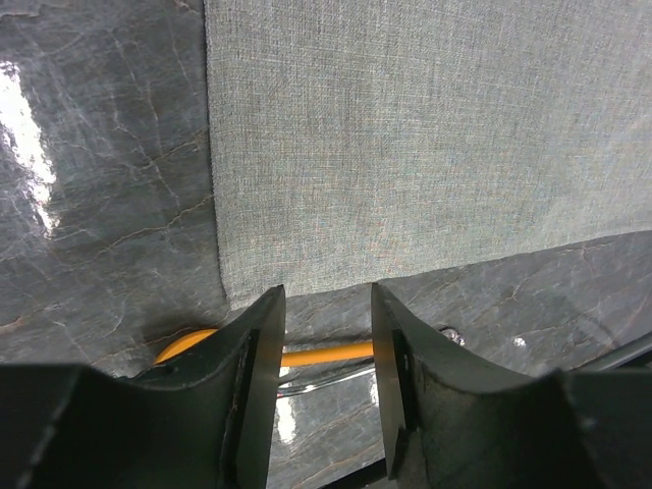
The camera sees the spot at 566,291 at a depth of 315 millimetres.
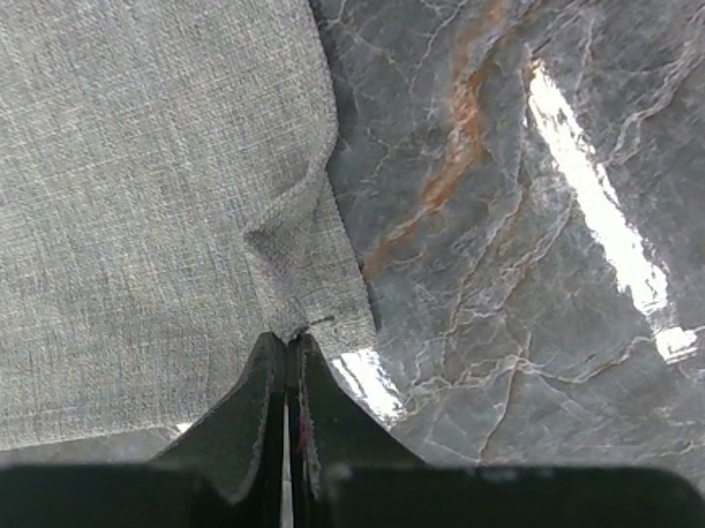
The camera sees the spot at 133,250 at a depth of 174 millimetres.
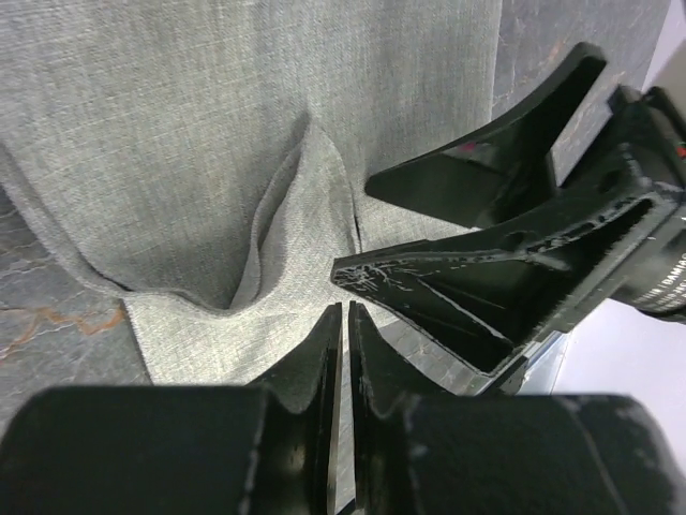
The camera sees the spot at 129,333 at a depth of 177 millimetres.
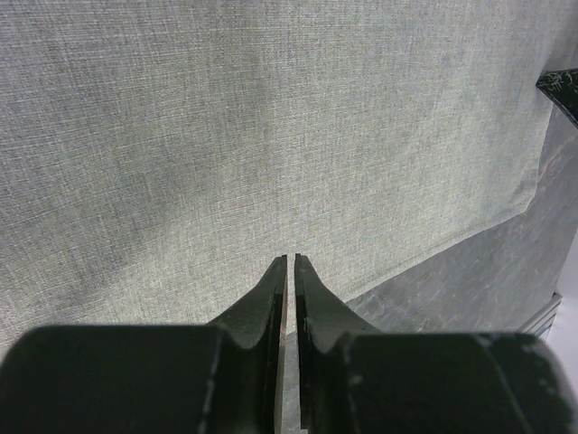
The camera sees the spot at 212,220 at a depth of 179 millimetres.
